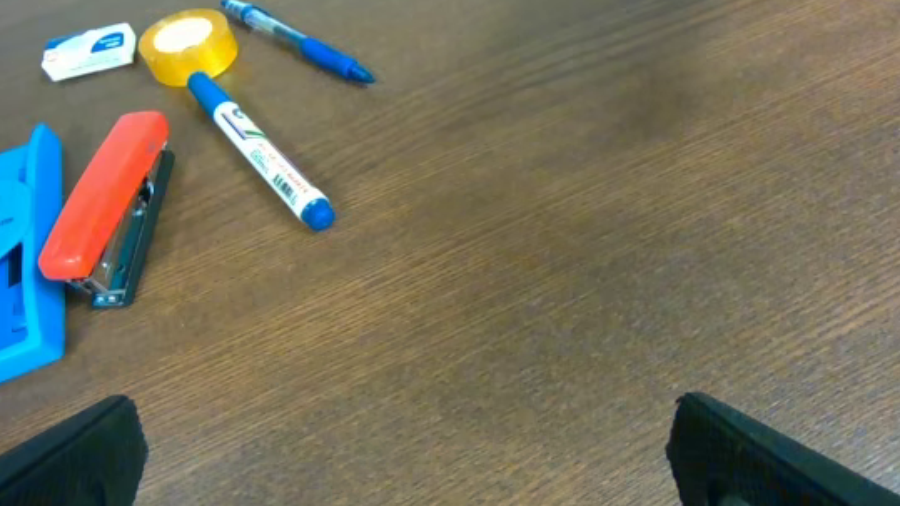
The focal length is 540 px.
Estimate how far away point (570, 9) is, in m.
0.333
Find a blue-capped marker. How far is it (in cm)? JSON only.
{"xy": [306, 201], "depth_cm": 24.9}
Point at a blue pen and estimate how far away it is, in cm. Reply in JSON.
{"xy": [324, 55], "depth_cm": 31.7}
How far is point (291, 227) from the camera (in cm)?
26.0
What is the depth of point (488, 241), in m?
0.244
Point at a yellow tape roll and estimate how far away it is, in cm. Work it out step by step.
Location: (187, 44)
Edge pixels: (148, 63), (230, 30)
Apparent span = sqrt((230 - 148)**2 + (63 - 30)**2) = 88 px
Real span ~ 5.2 cm
Distance = focal length * real span / apparent span = 540 * 5.2 / 88 = 31.9 cm
